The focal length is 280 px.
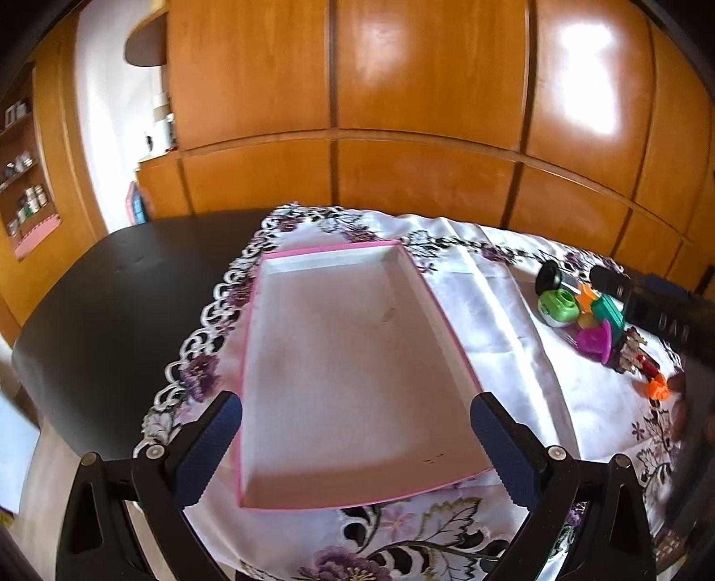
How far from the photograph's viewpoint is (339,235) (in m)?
0.43

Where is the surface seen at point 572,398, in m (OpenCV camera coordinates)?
(0.234, 0.093, 0.217)

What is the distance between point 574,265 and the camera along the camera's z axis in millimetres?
408

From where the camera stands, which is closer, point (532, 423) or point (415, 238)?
point (532, 423)

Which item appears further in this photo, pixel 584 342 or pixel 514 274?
pixel 514 274

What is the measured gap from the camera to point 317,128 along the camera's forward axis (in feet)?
1.46

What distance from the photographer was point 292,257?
0.35 meters

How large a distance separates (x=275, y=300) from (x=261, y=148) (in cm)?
38.0

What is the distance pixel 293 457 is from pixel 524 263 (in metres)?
0.44

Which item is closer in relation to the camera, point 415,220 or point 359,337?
point 359,337

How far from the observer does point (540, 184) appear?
0.45 metres

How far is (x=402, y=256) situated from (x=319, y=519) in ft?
1.01

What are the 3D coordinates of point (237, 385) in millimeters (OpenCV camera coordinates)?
(-110, 69, 235)

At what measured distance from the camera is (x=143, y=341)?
10.79 inches

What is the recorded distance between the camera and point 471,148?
43.4 cm

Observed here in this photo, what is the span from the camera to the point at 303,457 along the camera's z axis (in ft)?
0.61

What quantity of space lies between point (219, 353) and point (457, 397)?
0.788ft
